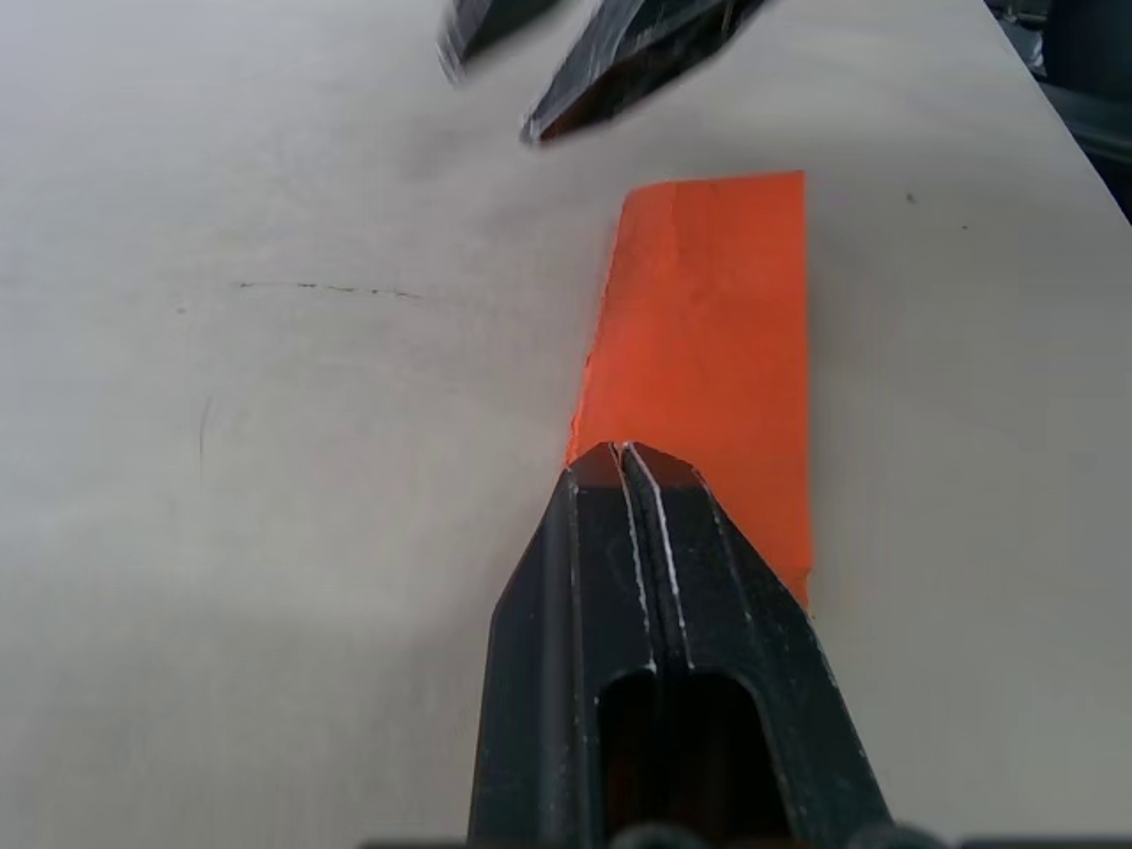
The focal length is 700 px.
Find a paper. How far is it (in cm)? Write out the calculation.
Position in the image: (708, 321)
Endpoints: (579, 392), (808, 388)
Size in the image = √((808 − 579)² + (392 − 388)²) = 229 px
Actual size ≈ 3.8 cm
Depth = focal length × actual size ÷ size in the image = 700 × 3.8 ÷ 229 = 11.6 cm
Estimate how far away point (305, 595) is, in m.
0.096
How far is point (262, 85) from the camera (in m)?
0.181
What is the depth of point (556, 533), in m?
0.073
